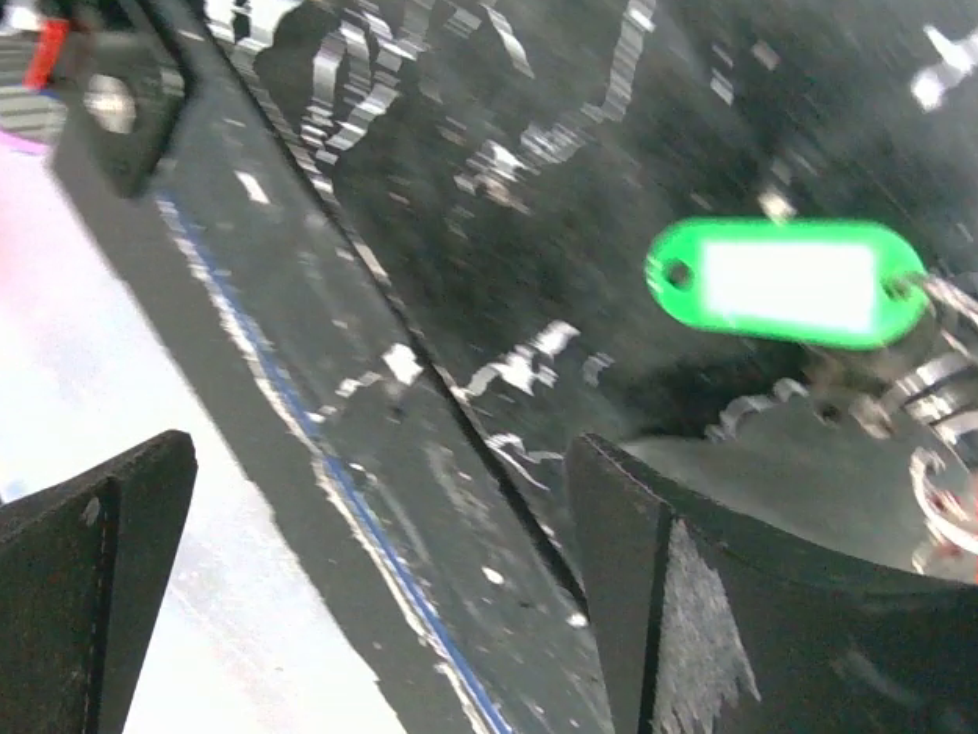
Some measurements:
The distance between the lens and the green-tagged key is 12.8cm.
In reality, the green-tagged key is 2.3cm wide.
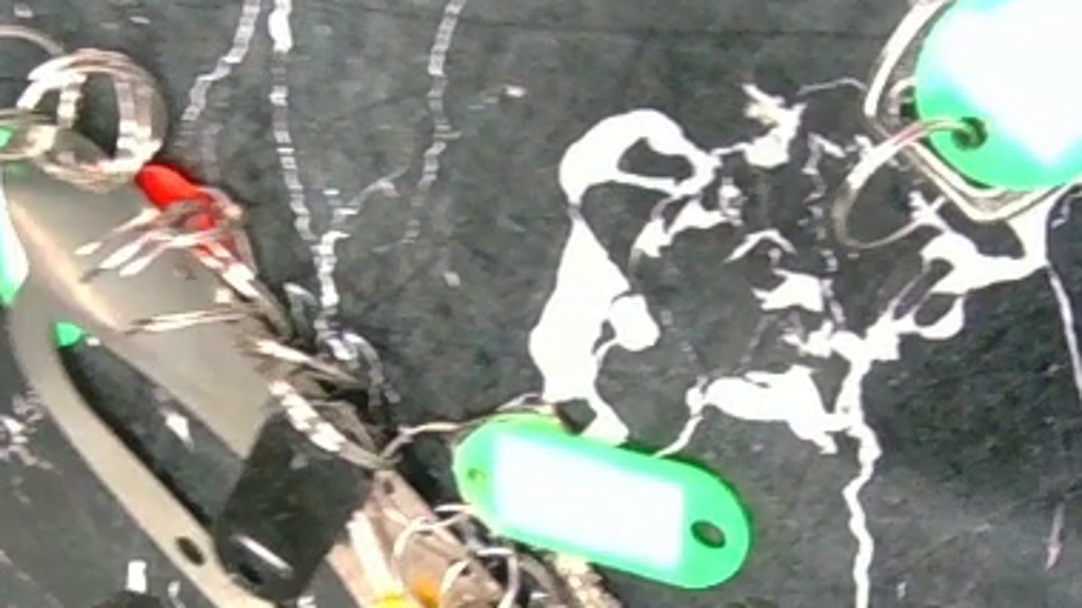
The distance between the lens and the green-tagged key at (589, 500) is 19.4cm.
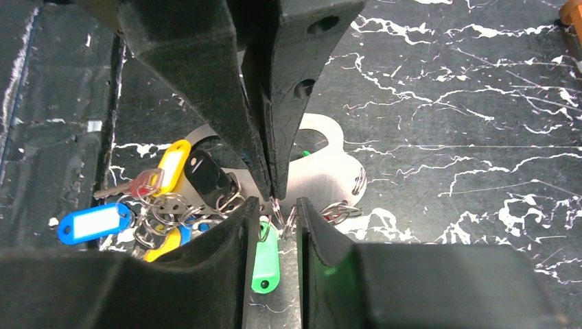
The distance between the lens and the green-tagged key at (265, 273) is 19.7cm.
